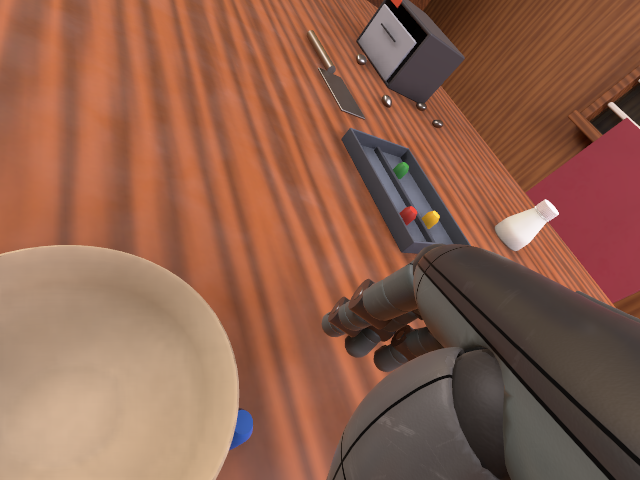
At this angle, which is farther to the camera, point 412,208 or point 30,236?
point 412,208

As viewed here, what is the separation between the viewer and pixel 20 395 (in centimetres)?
16.4

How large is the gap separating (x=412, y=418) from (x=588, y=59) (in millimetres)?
2747

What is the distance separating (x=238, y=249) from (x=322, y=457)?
0.509ft

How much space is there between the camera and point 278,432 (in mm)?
227

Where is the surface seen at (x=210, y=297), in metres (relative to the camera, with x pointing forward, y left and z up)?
(0.255, 0.074, -0.039)

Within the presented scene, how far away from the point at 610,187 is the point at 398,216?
1.350m

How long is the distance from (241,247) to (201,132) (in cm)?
13.1

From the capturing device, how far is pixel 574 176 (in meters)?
1.461

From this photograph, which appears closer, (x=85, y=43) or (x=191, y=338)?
(x=191, y=338)

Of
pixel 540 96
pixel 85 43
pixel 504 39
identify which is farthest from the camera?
pixel 504 39

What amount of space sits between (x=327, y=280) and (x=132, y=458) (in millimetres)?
197

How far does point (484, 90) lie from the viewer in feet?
8.492

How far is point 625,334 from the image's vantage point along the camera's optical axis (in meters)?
0.067

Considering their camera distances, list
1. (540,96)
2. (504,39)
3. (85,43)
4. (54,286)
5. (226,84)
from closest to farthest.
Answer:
(54,286)
(85,43)
(226,84)
(540,96)
(504,39)

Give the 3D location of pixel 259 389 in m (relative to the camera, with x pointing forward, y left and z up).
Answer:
(0.236, 0.038, -0.093)

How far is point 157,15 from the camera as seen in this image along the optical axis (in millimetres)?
438

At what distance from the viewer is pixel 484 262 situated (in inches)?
4.30

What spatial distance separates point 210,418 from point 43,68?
0.959ft

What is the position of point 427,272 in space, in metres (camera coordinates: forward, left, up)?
(0.124, -0.035, -0.011)

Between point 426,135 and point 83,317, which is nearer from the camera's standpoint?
point 83,317

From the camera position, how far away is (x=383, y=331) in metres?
0.226

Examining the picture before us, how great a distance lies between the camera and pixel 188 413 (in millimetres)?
188
